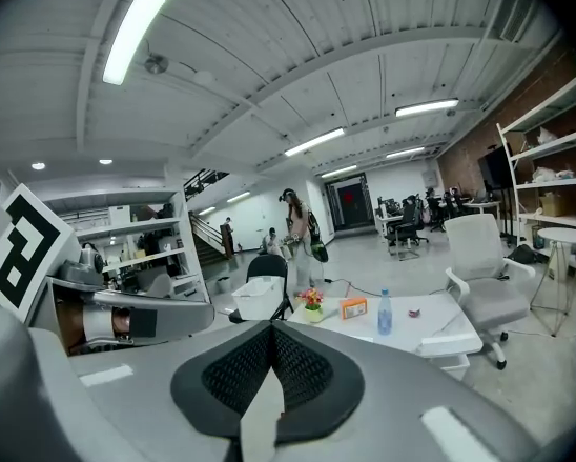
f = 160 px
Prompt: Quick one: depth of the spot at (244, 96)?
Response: Close to 179 centimeters.

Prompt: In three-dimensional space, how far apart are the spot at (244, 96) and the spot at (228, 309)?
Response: Close to 303 centimeters.

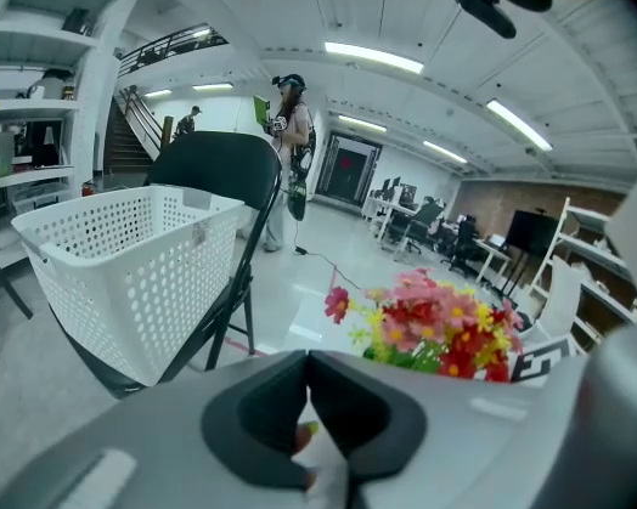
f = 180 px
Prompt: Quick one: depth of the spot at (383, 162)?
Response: Close to 505 centimeters.

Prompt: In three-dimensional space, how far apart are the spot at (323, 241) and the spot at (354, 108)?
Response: Close to 385 centimeters.

